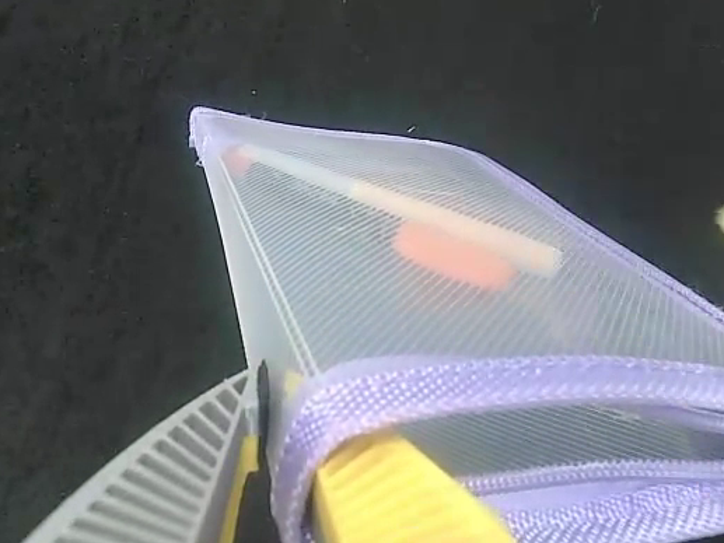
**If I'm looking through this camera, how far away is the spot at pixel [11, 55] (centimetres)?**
~27.3 cm

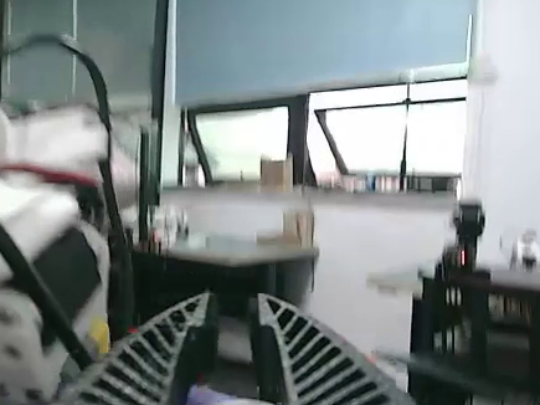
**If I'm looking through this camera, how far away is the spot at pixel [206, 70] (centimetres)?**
~311.5 cm

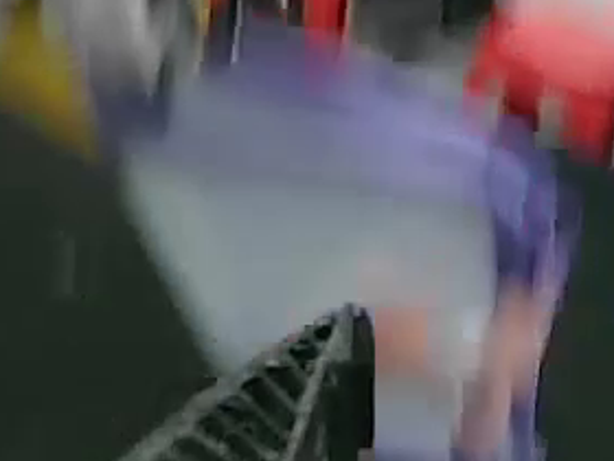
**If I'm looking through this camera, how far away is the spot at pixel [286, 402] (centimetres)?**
~11.2 cm

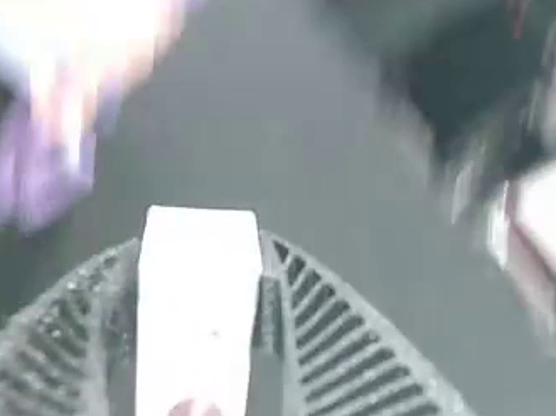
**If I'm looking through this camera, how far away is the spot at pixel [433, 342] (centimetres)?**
~40.0 cm

